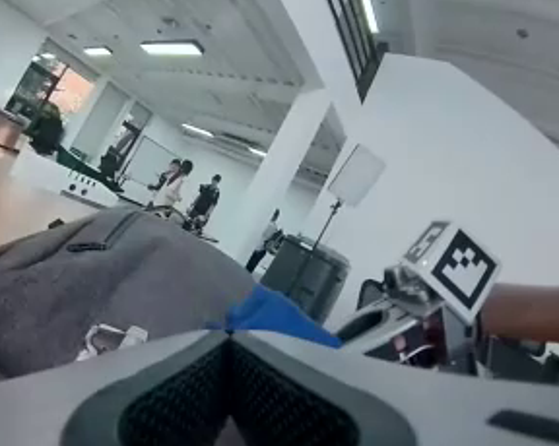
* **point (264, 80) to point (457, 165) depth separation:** 0.49 m
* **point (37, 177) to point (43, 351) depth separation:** 2.71 m
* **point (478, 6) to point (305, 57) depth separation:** 0.80 m
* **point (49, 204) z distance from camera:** 0.60 m
